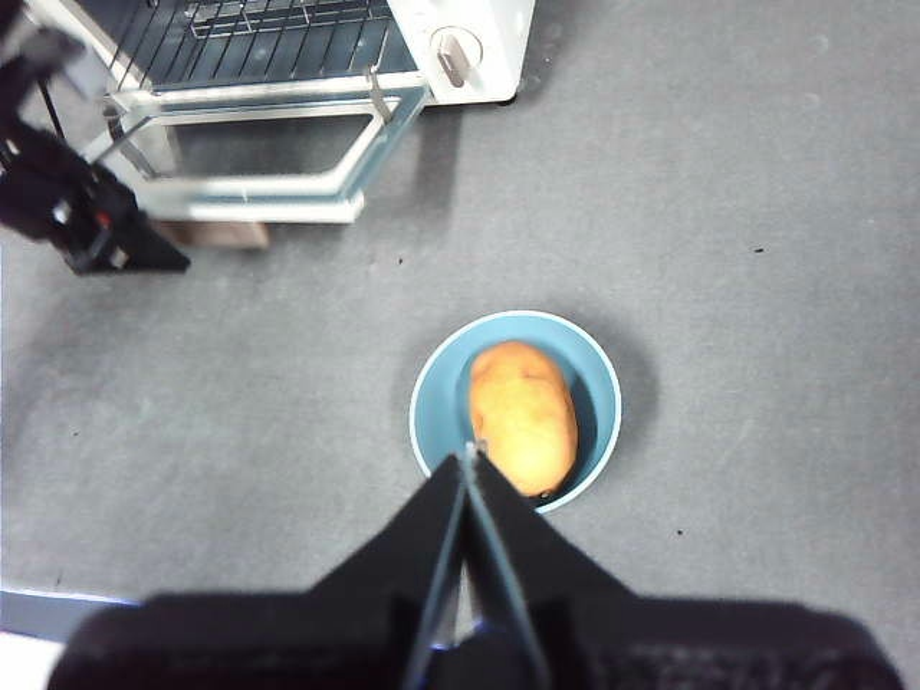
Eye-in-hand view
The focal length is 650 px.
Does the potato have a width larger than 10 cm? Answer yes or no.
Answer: no
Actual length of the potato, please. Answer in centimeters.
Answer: 9.2 cm
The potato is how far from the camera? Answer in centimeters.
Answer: 34.9 cm
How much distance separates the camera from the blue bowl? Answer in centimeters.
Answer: 37.1 cm
